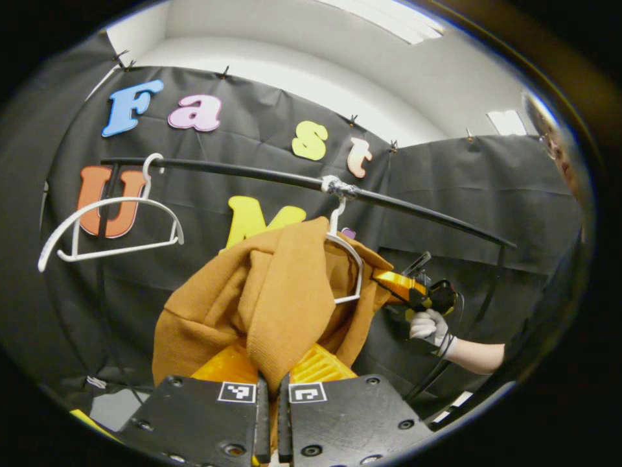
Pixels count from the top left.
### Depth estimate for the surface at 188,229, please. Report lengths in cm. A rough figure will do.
About 61cm.

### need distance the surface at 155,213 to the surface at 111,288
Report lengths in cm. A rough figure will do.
Straight line: 38cm.

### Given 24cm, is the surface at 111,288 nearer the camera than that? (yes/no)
no

